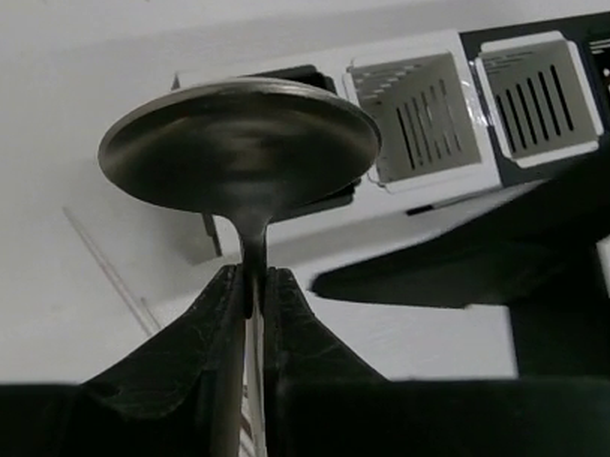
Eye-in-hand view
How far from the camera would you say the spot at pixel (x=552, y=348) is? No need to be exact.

~0.20 m

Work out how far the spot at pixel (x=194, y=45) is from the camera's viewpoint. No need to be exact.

~0.46 m

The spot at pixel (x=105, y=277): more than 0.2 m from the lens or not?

yes

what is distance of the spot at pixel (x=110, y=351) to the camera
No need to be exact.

~0.42 m

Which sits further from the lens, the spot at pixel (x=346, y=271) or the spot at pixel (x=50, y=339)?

the spot at pixel (x=50, y=339)

